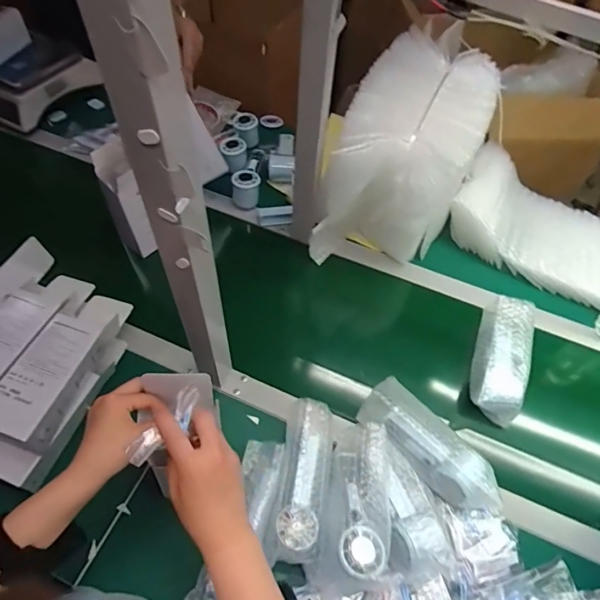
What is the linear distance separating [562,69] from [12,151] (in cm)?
144.4

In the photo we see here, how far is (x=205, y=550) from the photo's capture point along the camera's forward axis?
0.374 metres

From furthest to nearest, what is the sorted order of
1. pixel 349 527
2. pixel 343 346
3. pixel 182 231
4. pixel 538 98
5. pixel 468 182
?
pixel 538 98
pixel 343 346
pixel 468 182
pixel 349 527
pixel 182 231

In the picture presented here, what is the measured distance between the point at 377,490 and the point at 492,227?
0.521 meters

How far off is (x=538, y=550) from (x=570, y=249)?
0.569 m

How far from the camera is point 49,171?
105.7 centimetres

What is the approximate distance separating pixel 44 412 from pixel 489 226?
76.0cm

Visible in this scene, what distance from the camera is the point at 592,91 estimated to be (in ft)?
4.063

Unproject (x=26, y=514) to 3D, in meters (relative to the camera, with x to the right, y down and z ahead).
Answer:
(-0.245, 0.191, 0.385)

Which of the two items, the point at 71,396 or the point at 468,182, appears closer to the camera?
the point at 71,396

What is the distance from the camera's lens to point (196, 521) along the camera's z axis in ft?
1.239

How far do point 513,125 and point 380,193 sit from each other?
35.31 inches

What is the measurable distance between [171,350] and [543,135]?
130.6cm

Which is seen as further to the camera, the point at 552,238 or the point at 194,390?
the point at 552,238

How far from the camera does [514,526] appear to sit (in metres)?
0.593

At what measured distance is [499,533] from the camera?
0.579 m

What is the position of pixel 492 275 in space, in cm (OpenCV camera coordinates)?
(39.6, -5.1, 88.8)

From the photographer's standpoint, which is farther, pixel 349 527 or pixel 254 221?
pixel 254 221

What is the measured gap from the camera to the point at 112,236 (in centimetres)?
108.4

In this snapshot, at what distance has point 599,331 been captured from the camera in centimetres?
78.0

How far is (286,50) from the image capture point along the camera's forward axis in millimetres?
1103

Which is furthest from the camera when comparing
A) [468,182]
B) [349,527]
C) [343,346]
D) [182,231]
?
[343,346]

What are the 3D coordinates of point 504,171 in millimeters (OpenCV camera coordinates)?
(411, -259, 868)
